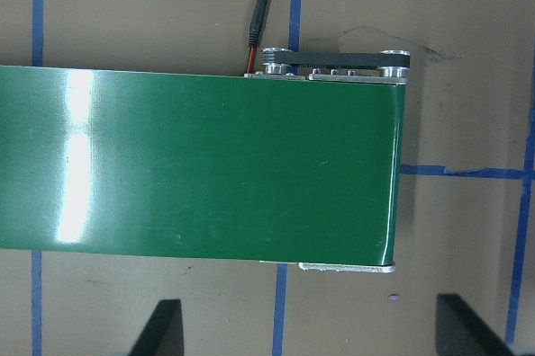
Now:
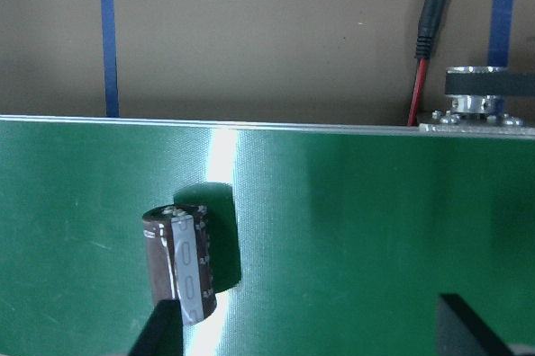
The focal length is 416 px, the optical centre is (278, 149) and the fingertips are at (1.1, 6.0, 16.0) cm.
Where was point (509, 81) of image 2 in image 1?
[293, 56]
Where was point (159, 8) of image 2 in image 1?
[79, 2]
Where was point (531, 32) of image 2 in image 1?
[310, 36]
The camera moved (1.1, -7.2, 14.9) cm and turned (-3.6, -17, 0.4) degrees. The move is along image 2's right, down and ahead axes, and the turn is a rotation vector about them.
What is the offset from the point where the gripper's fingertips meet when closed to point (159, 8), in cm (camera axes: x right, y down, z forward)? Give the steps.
Same point in image 1: (79, 2)
Lens distortion: small
Without the rotation = (79, 2) rotated by (3.6, 17, -0.4) degrees = (212, -13)
Disparity in x = 212 − 159 = 53 px
Pixels from centre = 212 − 278 = -66 px
Depth = (focal length × move right − pixels from centre × move ahead) ÷ disparity = (416 × 1.1 − (-66) × 14.9) ÷ 53 = (457.6 − (-983.4)) ÷ 53 = 1441 ÷ 53 = 27.2 cm
Right of the camera = (x − centre x) × depth ÷ focal length = (159 − 278) × 27.2 ÷ 416 = -7.8 cm
Down from the camera = (y − centre y) × depth ÷ focal length = (8 − 149) × 27.2 ÷ 416 = -9.2 cm
Offset = (right, down, depth) − fingertips = (-7.8, -9.2, 27.2) − (1.1, 6.0, 16.0) = (-8.9, -15.2, 11.2) cm
Between the fingers? no
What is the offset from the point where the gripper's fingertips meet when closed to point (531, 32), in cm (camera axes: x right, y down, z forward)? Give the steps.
Same point in image 1: (310, 36)
Lens distortion: small
Without the rotation = (310, 36) rotated by (3.6, 17, -0.4) degrees = (442, -3)
Disparity in x = 442 − 531 = -89 px
Pixels from centre = 442 − 278 = 164 px
Depth = (focal length × move right − pixels from centre × move ahead) ÷ disparity = (416 × 1.1 − 164 × 14.9) ÷ (-89) = (457.6 − 2443.6) ÷ (-89) = -1986 ÷ (-89) = 22.3 cm
Right of the camera = (x − centre x) × depth ÷ focal length = (531 − 278) × 22.3 ÷ 416 = 13.6 cm
Down from the camera = (y − centre y) × depth ÷ focal length = (32 − 149) × 22.3 ÷ 416 = -6.3 cm
Offset = (right, down, depth) − fingertips = (13.6, -6.3, 22.3) − (1.1, 6.0, 16.0) = (12.5, -12.3, 6.3) cm
Between the fingers? no
